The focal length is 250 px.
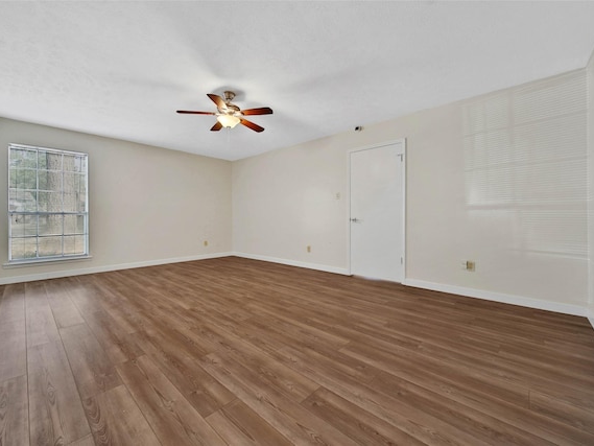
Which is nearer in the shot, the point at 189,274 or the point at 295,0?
the point at 295,0

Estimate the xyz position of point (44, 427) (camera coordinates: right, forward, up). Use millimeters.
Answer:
(-1187, 1195, -961)

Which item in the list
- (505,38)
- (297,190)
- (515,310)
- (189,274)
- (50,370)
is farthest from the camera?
(297,190)

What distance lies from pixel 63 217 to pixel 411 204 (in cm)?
562

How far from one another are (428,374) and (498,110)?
305 centimetres

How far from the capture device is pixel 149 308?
8.99ft

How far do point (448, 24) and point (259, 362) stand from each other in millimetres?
2855

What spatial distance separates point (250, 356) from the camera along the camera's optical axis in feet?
5.92

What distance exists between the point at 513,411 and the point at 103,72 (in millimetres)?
4112

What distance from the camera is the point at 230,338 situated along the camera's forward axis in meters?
2.07

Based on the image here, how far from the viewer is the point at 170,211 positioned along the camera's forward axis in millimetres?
5513

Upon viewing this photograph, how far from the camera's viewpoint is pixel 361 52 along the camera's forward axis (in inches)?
89.3

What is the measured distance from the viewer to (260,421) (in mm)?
1225

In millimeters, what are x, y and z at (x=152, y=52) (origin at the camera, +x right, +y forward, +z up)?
(-1268, 2235, 1497)

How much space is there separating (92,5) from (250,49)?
110 cm

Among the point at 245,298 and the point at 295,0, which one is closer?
the point at 295,0

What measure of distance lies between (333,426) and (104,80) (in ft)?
12.0

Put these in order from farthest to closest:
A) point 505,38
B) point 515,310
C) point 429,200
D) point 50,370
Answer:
1. point 429,200
2. point 515,310
3. point 505,38
4. point 50,370

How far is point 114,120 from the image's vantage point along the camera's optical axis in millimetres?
3808

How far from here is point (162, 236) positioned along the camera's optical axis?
5380 millimetres

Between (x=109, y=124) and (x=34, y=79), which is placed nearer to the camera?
(x=34, y=79)

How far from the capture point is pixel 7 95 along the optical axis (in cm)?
301

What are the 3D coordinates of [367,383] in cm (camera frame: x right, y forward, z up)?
(42, 151, -95)
